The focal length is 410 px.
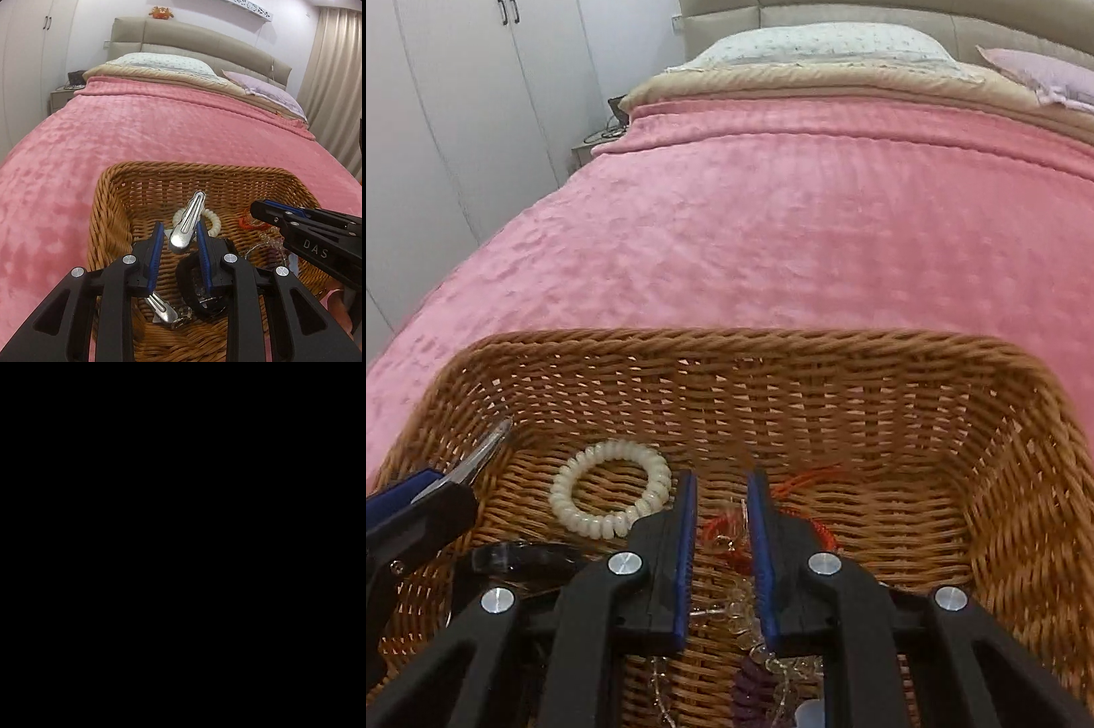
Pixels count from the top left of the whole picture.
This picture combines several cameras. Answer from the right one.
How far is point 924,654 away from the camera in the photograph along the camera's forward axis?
0.058 m

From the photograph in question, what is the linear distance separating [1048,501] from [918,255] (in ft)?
0.835

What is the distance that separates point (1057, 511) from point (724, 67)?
1036 mm

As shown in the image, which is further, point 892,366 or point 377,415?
point 377,415

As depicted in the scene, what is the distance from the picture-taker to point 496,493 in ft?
0.611

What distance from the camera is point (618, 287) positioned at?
33.1cm

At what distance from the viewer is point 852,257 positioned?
0.320m

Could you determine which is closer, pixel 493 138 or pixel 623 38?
pixel 493 138

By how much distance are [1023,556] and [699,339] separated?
151mm

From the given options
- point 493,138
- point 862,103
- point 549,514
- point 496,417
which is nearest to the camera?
point 549,514

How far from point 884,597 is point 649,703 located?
4.16 inches

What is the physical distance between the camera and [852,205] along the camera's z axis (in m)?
0.399

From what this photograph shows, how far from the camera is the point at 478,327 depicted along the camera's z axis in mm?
327

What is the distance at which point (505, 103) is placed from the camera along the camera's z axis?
3.532 ft

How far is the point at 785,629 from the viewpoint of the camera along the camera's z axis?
64mm

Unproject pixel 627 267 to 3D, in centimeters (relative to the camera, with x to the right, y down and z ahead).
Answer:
(-9.1, -8.7, 35.5)

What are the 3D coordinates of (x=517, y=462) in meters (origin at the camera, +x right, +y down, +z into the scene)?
(-0.116, 0.052, 0.201)
